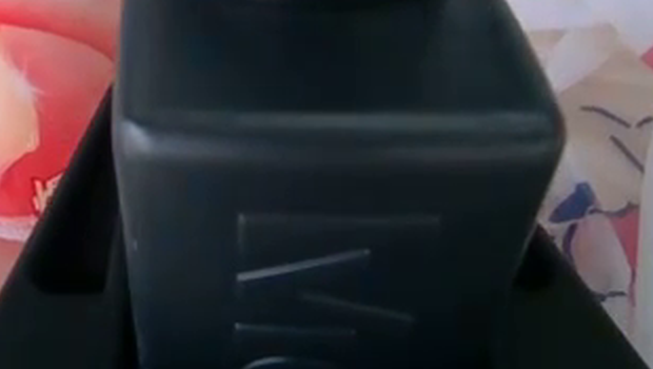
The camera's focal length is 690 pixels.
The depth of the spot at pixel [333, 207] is 6 centimeters.
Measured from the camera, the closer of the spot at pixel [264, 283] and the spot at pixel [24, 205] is the spot at pixel [264, 283].
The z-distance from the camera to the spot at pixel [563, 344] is 8 centimeters.
